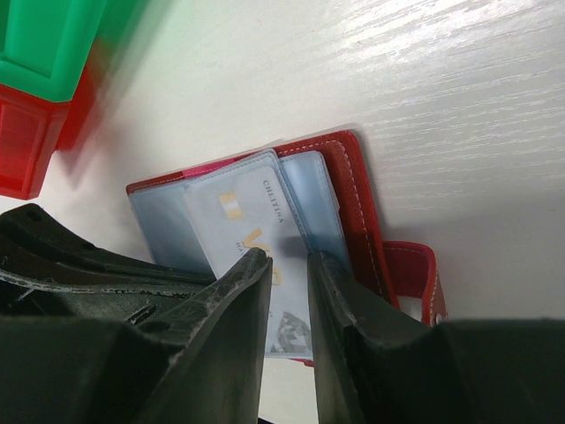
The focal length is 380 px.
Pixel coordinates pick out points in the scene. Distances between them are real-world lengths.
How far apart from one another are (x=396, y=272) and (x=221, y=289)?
65 mm

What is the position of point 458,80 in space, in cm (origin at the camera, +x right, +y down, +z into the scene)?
(4.8, -3.6, 10.1)

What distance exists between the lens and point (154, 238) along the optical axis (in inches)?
8.68

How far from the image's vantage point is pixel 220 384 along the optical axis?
6.2 cm

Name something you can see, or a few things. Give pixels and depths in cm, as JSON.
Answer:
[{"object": "pale silver credit card", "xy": [247, 221], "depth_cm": 16.2}]

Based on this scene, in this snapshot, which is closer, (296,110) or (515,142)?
(515,142)

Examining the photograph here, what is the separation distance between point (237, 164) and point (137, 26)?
8.5 cm

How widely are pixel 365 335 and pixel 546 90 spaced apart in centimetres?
7.6

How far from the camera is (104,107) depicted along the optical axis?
22.0 cm

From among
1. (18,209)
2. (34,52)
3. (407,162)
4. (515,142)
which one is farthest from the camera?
(18,209)

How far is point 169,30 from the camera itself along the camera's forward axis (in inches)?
6.47

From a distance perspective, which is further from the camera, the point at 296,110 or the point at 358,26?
the point at 296,110

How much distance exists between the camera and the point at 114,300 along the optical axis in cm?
17.9

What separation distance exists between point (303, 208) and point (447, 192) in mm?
52

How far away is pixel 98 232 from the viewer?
293 millimetres

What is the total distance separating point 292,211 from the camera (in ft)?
0.48

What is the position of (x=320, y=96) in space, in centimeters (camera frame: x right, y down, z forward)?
(1.3, -3.9, 13.0)

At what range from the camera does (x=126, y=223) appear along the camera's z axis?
10.13 inches
